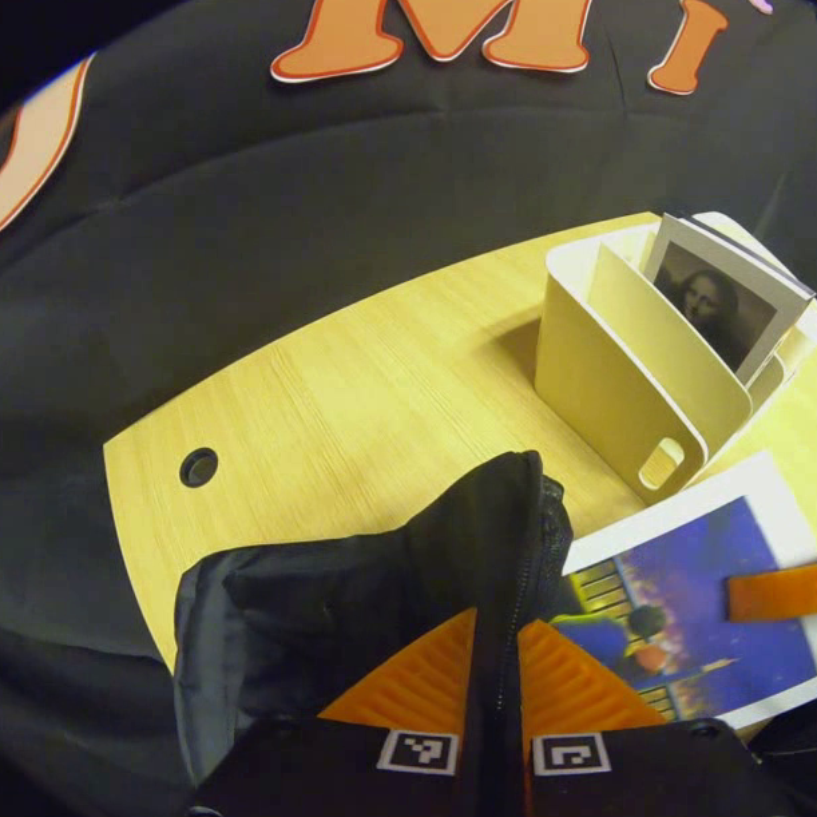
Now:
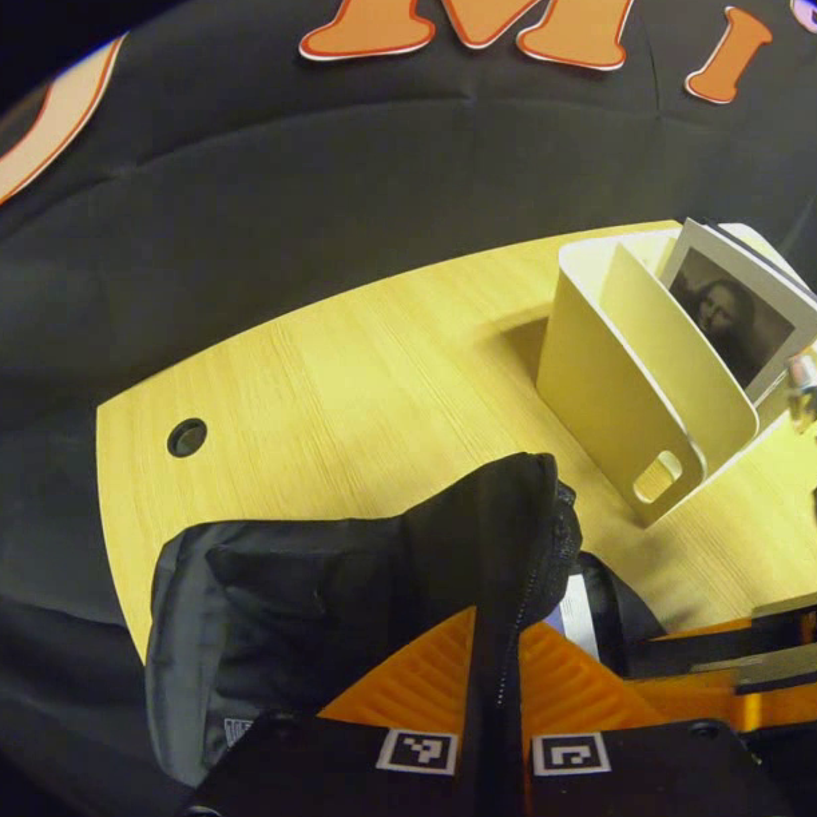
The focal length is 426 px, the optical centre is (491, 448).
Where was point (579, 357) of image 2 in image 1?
[574, 356]
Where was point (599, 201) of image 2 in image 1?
[574, 200]
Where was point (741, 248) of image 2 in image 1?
[718, 238]
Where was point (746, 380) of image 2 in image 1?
[736, 364]
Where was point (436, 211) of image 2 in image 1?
[418, 225]
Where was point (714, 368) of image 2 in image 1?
[704, 355]
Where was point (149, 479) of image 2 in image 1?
[165, 511]
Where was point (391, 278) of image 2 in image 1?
[380, 293]
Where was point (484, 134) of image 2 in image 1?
[458, 146]
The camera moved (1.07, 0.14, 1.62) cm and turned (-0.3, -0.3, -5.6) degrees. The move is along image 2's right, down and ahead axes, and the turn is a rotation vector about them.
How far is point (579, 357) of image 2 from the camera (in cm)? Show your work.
Match in image 1: (574, 356)
Lens distortion: too large to triangulate
Depth ≈ 39.0 cm
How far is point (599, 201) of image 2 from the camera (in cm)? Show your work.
Match in image 1: (574, 200)
Lens distortion: too large to triangulate
Depth ≈ 58.1 cm
